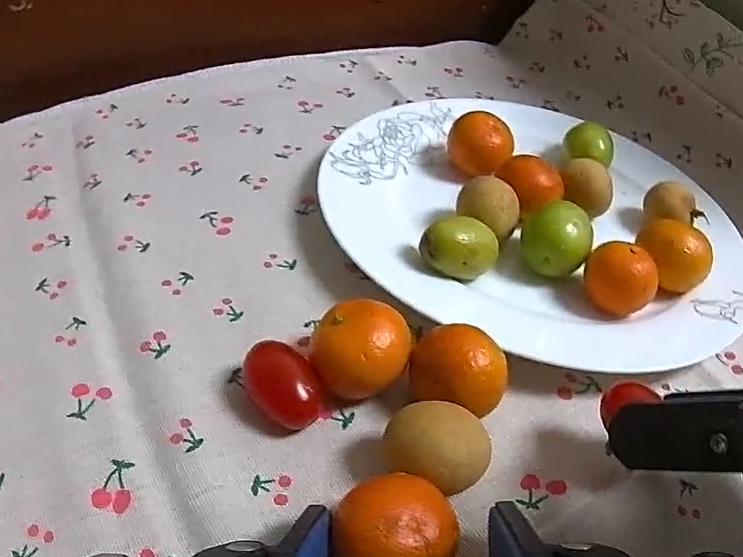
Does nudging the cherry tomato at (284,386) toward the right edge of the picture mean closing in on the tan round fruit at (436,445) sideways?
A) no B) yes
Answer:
B
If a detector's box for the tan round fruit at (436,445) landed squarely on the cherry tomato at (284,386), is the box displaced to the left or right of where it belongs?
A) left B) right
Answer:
A
